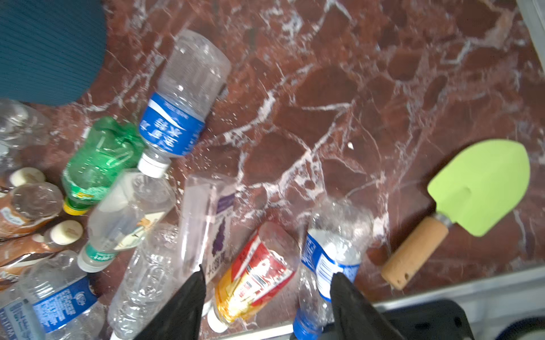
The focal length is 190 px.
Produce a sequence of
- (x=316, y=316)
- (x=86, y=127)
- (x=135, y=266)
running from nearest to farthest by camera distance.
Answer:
(x=316, y=316) → (x=135, y=266) → (x=86, y=127)

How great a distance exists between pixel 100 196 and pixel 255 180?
0.21 meters

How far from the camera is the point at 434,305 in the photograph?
0.21m

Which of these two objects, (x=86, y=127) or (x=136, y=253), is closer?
(x=136, y=253)

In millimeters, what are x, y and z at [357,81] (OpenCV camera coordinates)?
(111, -102, 230)

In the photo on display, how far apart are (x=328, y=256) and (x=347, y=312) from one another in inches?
4.52

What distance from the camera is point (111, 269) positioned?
305 mm

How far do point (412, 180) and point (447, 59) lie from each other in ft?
0.43

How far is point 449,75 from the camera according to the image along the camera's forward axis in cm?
21.2

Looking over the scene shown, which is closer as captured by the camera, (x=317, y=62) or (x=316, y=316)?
(x=316, y=316)

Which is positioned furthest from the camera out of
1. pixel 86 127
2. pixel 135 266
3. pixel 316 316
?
pixel 86 127

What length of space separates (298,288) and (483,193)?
0.23 m

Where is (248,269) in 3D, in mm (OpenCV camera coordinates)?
(-17, 95, 200)

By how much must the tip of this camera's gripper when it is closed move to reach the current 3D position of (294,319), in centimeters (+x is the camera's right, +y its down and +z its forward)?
(3.7, 11.9, 14.1)

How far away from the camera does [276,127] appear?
249 mm

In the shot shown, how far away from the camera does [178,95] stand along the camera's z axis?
20.7 centimetres

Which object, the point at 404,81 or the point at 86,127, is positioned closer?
the point at 404,81

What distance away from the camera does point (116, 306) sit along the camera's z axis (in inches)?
9.11

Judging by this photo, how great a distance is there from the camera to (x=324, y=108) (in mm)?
238

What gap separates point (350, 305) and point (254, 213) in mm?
191

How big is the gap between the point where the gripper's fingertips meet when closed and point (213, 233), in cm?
13.0

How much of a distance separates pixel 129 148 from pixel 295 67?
0.746 ft

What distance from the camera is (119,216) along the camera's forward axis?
21.7 centimetres

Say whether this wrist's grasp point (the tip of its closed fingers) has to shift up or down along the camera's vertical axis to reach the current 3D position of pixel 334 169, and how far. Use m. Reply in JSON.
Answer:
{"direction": "up", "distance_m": 0.053}

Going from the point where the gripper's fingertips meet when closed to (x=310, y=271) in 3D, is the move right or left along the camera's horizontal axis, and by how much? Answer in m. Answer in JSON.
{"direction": "right", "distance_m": 0.053}

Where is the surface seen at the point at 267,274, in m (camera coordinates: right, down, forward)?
(0.002, 0.098, 0.195)

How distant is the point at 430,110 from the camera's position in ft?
0.71
